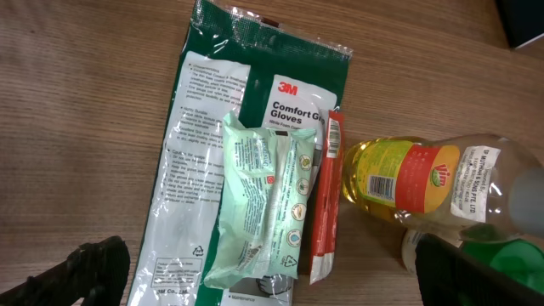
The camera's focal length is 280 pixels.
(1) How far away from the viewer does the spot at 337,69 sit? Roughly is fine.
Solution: Looks like 24 cm.
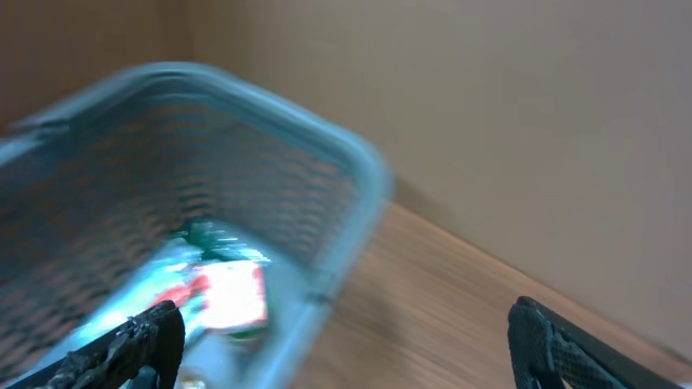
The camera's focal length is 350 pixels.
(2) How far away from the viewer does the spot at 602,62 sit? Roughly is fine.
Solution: Looks like 38 cm.
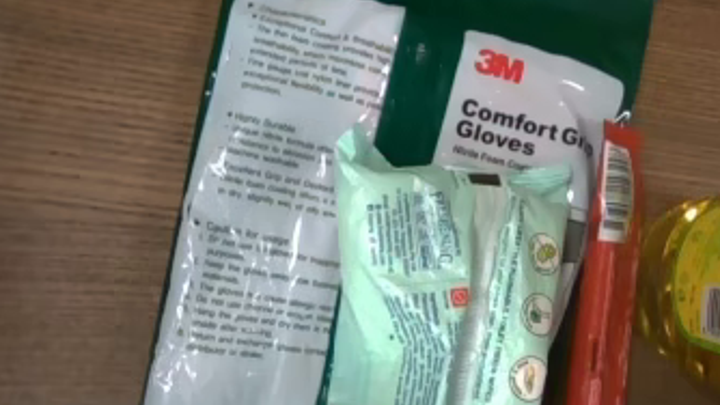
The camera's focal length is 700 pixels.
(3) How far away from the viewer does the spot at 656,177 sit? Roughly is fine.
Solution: Looks like 24 cm.
